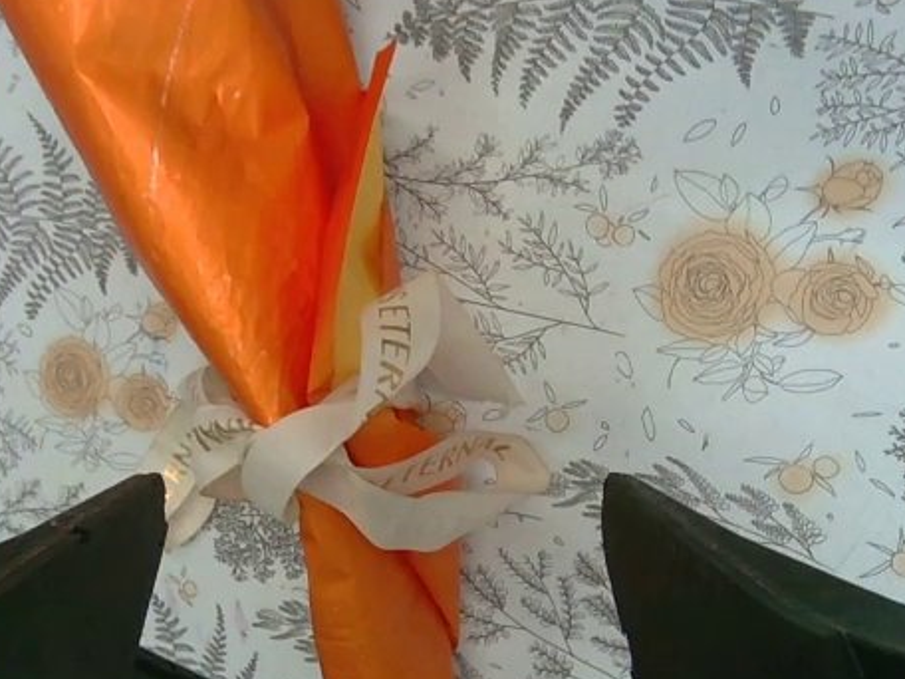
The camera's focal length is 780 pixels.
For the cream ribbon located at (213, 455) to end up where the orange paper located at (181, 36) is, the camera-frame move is 0.4 cm left, 12.6 cm up and 2.5 cm back.
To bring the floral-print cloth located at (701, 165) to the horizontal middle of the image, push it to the left.
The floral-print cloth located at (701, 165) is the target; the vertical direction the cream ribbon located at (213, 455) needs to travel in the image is up.
